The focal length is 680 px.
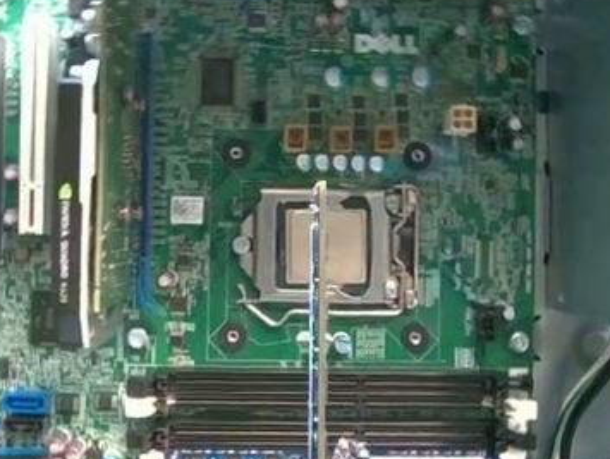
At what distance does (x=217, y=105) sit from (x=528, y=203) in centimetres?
13.6

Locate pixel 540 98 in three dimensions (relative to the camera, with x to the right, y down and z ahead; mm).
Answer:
(101, -56, 296)

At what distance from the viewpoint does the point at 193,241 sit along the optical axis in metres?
0.278

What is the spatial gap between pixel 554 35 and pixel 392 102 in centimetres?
7.7

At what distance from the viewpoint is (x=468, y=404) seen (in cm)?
28.0

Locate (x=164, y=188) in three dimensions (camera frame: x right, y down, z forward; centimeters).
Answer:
(-5.8, -1.7, 27.8)

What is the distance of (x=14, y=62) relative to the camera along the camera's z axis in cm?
27.1

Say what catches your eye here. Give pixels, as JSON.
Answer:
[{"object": "socket", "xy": [329, 251]}, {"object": "ram", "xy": [318, 312]}]

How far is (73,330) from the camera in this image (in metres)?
0.208

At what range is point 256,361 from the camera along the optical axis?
0.919 feet

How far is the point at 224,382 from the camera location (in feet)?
0.901

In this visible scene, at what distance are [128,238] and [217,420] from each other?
85 millimetres

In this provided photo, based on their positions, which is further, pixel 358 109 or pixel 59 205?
pixel 358 109

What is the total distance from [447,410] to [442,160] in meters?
0.102

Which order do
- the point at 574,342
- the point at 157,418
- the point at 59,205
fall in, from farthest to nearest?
1. the point at 574,342
2. the point at 157,418
3. the point at 59,205

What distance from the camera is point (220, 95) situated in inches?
10.97

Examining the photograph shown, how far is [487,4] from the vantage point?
28.6 centimetres

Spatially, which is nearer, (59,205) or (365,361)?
(59,205)
